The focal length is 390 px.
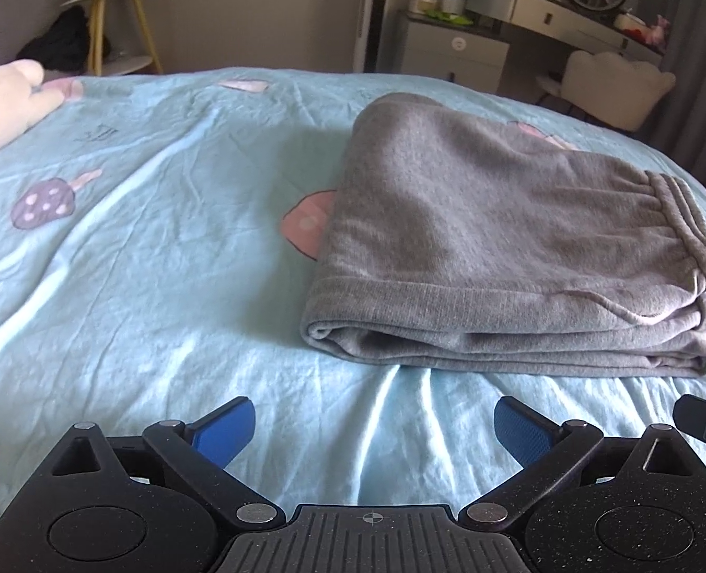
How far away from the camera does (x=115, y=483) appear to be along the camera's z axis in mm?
61

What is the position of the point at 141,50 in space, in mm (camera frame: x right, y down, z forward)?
(-1058, -1179, 1472)

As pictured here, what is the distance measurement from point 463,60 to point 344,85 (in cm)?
101.3

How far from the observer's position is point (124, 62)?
1402 mm

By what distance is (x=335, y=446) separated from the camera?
177mm

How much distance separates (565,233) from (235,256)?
23.3 cm

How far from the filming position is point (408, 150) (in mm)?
273

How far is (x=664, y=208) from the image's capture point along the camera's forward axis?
247mm

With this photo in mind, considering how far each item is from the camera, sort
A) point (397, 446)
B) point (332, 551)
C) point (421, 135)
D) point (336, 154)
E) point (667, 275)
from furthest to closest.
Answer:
point (336, 154), point (421, 135), point (667, 275), point (397, 446), point (332, 551)

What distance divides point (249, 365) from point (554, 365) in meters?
0.181

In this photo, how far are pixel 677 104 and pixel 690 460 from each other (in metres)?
1.820

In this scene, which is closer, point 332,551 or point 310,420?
point 332,551

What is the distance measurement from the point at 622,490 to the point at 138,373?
219mm

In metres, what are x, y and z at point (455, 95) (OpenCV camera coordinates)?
(0.152, -0.292, 0.531)

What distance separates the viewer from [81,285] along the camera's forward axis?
0.759 ft

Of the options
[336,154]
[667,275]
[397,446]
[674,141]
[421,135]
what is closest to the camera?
[397,446]

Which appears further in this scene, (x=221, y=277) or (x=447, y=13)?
(x=447, y=13)

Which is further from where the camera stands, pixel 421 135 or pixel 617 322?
pixel 421 135

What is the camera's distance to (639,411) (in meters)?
0.202

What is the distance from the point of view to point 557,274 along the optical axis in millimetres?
217

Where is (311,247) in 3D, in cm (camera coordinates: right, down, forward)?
(-2.9, -2.7, 27.0)

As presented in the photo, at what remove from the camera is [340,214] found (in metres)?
0.252

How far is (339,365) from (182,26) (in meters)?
1.975
